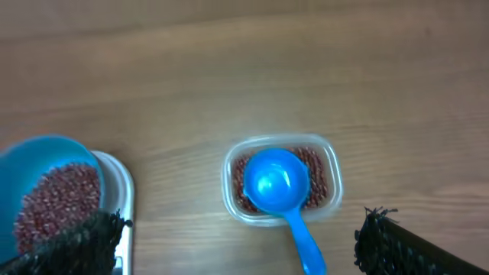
To reach the blue scoop @ (x=277, y=186), the hand has to go right.
The distance between the lens and the blue scoop @ (x=277, y=186) is 35.6 cm.
